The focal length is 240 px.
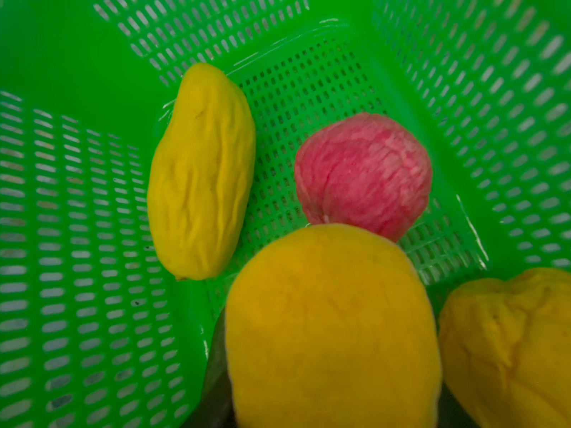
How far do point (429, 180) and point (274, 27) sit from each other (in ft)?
0.586

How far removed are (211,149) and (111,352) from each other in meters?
0.109

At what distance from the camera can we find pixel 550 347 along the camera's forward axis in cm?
6.7

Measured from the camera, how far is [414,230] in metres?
0.143

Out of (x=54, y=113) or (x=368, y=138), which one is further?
(x=54, y=113)

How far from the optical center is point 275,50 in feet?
0.674

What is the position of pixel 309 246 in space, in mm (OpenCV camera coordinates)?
(7, 8, 63)

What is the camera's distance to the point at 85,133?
0.593ft

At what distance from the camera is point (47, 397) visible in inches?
4.53

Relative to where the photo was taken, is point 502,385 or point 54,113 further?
point 54,113

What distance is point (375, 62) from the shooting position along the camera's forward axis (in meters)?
0.172

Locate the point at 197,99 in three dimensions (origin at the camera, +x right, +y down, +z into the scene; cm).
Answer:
(-4.9, -6.2, 14.6)

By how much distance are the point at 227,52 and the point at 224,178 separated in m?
0.122

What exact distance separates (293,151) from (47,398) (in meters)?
0.165

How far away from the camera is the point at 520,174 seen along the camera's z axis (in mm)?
100

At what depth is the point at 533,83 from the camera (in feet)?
0.271

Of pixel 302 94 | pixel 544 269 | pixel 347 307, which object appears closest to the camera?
pixel 347 307

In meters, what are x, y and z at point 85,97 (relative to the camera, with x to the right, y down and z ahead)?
(-0.134, -0.075, 0.186)

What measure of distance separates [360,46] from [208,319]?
0.222 meters

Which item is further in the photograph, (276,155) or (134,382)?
(276,155)

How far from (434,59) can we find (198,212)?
15.8cm

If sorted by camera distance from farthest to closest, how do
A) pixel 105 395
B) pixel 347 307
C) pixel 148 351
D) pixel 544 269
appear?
pixel 148 351 → pixel 105 395 → pixel 544 269 → pixel 347 307

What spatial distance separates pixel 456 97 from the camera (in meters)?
0.120
